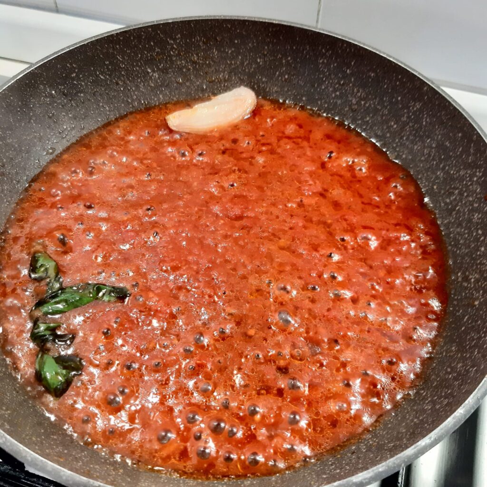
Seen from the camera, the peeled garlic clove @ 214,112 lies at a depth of 35.0 centimetres.
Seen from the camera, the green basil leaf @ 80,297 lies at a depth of 29.6 centimetres.
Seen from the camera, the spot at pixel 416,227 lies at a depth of 32.4 centimetres.
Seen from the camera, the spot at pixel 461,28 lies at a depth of 32.8 centimetres.
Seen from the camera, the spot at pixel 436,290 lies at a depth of 30.9 centimetres.
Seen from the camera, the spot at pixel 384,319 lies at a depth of 29.7 centimetres.
